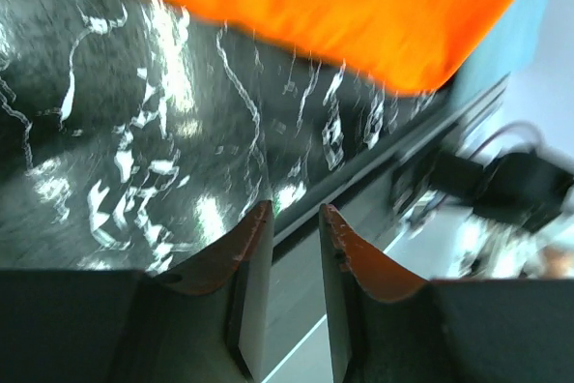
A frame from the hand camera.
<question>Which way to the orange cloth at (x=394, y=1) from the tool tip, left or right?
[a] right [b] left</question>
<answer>[a] right</answer>
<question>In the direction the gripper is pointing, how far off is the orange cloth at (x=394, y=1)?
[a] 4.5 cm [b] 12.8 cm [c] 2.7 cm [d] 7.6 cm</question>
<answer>[b] 12.8 cm</answer>
